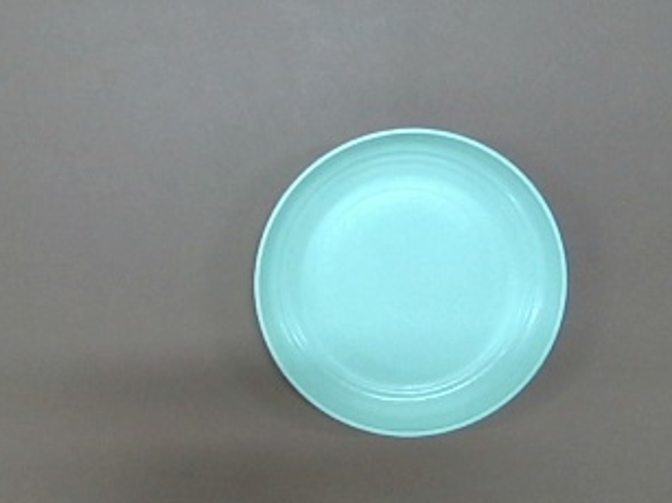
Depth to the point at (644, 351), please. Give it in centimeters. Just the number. 58.3
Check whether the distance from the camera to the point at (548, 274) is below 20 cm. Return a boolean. false
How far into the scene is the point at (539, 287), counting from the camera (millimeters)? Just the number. 558
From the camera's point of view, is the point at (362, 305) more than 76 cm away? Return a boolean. false
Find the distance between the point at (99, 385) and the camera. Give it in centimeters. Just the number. 56.5
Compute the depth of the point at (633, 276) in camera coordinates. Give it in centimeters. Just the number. 57.8
